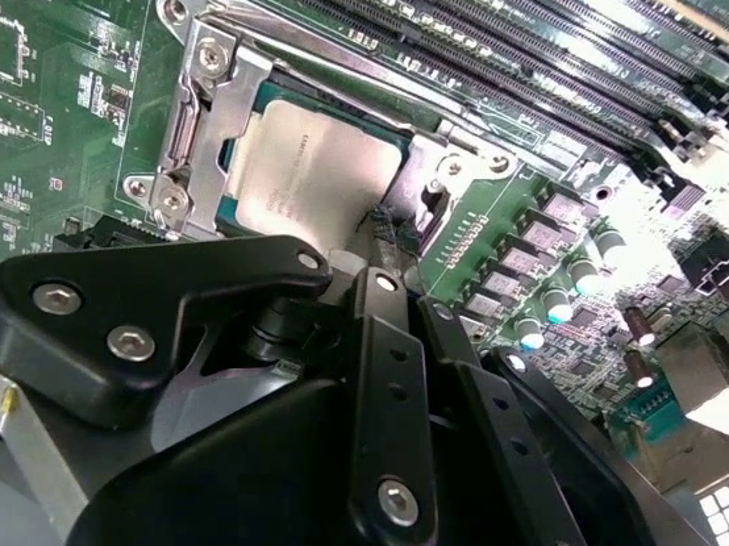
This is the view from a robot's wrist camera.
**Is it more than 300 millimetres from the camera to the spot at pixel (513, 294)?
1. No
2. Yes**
1

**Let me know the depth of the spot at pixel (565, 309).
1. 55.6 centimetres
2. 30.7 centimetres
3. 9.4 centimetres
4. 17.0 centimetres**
4

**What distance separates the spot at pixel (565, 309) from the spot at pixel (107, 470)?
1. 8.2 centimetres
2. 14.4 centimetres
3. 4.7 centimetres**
2

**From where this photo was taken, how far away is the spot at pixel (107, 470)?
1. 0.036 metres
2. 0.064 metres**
2

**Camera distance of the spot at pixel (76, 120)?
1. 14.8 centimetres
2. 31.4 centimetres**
1

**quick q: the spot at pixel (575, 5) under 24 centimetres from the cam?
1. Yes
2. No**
1

